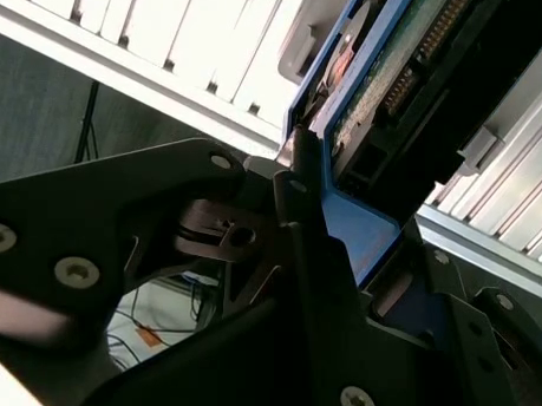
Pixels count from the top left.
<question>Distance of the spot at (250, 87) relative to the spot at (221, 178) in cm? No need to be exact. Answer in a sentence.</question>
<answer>In the real scene, the spot at (221, 178) and the spot at (250, 87) are separated by 31 cm, point to point.</answer>
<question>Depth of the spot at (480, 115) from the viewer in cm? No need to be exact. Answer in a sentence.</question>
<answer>In camera coordinates, the spot at (480, 115) has a depth of 12 cm.</answer>
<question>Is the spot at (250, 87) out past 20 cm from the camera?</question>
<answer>Yes.</answer>
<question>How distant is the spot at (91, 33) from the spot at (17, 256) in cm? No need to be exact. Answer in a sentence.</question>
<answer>Measured in 3D, the distance from the spot at (17, 256) to the spot at (91, 33) is 37 cm.</answer>
